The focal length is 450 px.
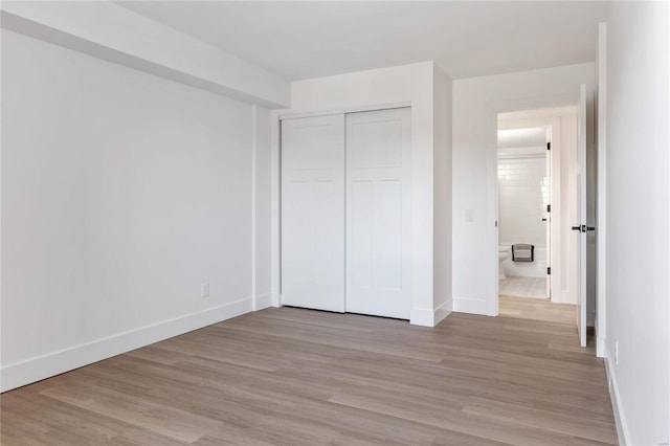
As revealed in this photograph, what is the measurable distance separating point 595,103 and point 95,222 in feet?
13.9

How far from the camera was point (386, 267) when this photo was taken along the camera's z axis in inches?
177

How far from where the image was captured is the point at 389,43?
3.70 metres

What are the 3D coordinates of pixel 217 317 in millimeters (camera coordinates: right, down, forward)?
(-1125, 905, 4277)

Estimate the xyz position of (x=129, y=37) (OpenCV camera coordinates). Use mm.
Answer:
(-1421, -1283, 3094)

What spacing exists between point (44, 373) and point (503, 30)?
157 inches

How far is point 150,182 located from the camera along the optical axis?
359 centimetres

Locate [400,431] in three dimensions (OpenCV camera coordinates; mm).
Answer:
(322, 1026, 2201)

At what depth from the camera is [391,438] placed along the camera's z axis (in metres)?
2.14

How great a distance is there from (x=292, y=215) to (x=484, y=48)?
8.25ft

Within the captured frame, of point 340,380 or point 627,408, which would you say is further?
point 340,380

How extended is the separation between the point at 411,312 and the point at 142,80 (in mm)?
3075

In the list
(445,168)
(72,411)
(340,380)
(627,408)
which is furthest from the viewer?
(445,168)

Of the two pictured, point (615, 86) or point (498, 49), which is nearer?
point (615, 86)

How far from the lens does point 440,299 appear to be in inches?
173

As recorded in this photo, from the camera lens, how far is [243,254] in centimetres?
462

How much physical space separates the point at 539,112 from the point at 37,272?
5.06 metres

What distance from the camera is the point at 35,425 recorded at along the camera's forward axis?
7.45ft

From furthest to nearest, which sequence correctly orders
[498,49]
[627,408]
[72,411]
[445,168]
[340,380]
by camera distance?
[445,168] → [498,49] → [340,380] → [72,411] → [627,408]

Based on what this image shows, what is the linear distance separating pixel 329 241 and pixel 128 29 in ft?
8.68

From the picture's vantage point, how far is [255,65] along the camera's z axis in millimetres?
4266

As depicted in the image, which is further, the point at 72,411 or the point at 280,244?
the point at 280,244

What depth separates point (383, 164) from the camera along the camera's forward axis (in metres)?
4.48
